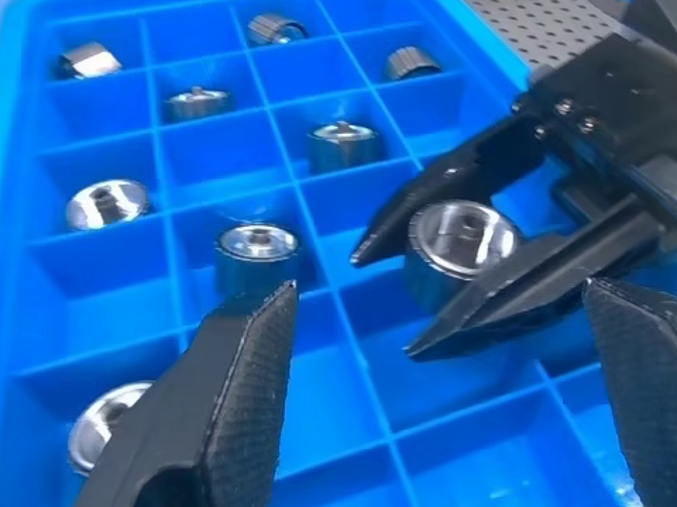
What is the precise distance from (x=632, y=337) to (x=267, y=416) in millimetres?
58

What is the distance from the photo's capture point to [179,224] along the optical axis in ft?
0.740

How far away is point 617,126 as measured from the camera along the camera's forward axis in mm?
151

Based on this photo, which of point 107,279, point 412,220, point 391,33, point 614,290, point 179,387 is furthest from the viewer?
point 391,33

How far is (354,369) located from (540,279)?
7.0 centimetres

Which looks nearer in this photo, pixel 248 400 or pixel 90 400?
pixel 248 400

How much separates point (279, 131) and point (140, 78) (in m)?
0.081

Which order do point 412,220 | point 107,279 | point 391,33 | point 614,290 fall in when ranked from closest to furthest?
point 614,290 < point 412,220 < point 107,279 < point 391,33

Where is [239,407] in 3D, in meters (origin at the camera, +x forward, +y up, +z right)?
(0.072, -0.020, -0.013)

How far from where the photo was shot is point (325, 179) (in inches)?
9.15

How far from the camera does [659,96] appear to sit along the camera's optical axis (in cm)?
15.0

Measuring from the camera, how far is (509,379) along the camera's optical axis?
0.620 ft

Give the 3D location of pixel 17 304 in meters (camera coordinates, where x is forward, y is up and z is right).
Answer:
(0.197, -0.018, -0.111)

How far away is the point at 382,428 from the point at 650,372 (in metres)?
0.099

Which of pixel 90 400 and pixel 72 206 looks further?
pixel 72 206

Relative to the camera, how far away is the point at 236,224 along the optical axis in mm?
227

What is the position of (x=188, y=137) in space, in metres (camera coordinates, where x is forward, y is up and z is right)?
(0.263, 0.055, -0.070)

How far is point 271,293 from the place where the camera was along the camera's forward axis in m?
0.094

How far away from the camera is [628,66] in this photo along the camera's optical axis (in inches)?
6.39

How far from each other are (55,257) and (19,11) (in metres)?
0.163

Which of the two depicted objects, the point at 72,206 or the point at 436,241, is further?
the point at 72,206

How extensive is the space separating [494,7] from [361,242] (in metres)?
0.338

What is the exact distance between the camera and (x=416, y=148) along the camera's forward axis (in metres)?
0.284
